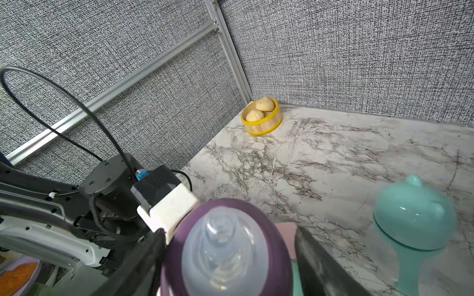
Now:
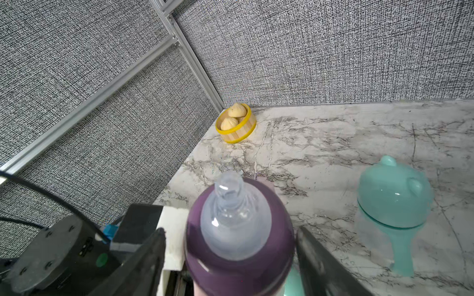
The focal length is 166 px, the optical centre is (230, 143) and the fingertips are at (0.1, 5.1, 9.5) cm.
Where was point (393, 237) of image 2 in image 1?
[404, 257]
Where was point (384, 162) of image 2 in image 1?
[410, 181]
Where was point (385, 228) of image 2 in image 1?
[398, 246]
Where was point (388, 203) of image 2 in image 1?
[405, 222]
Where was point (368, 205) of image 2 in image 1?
[384, 220]
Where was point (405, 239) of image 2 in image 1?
[417, 261]
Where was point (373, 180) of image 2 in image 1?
[394, 197]
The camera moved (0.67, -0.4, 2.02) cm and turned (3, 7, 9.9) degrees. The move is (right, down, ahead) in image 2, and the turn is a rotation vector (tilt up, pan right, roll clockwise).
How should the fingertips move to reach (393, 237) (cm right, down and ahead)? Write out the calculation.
Match in image 1: (404, 257)
Lens distortion: small, but non-square pixels can throw off triangulation
Estimated depth ≈ 20.6 cm
Right of the camera ≈ 20.3 cm
Down from the camera ≈ 10.9 cm
Offset = (right, down, depth) − fingertips = (20.3, 10.9, 20.6) − (0.1, 5.1, 9.5) = (20.2, 5.8, 11.1) cm
If I closed now, would that point be between the fingertips? no
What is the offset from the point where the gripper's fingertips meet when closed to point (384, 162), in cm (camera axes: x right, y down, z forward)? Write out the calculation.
Match in image 1: (410, 181)
Lens distortion: small
Without the rotation = (410, 181) rotated by (-3, -7, -9.9) degrees = (376, 159)
Shift in x = 376 − 384 = -8 px, too small to triangulate
Estimated depth ≈ 20.5 cm
Right of the camera = (x − centre x) × depth ÷ focal length = (384 − 230) × 20.5 ÷ 166 = 19.0 cm
Down from the camera = (y − centre y) × depth ÷ focal length = (162 − 143) × 20.5 ÷ 166 = 2.3 cm
Offset = (right, down, depth) − fingertips = (19.0, 2.3, 20.5) − (0.1, 5.1, 9.5) = (18.9, -2.8, 11.0) cm
If I closed now, would that point be between the fingertips? no
